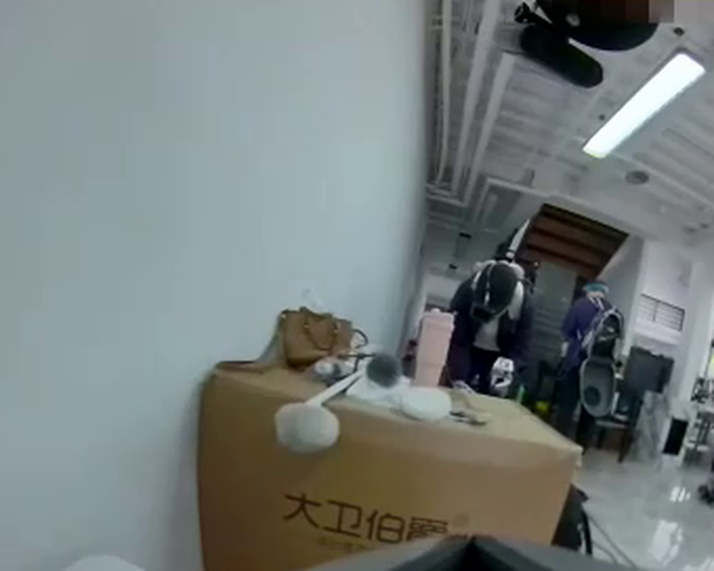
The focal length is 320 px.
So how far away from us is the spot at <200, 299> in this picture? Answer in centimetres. 68.0
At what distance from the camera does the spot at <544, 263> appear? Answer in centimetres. 306.1
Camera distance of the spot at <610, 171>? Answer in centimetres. 243.7
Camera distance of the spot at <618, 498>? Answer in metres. 1.368
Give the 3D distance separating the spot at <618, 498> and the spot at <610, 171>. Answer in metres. 2.968
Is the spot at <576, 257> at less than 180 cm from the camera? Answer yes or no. No.
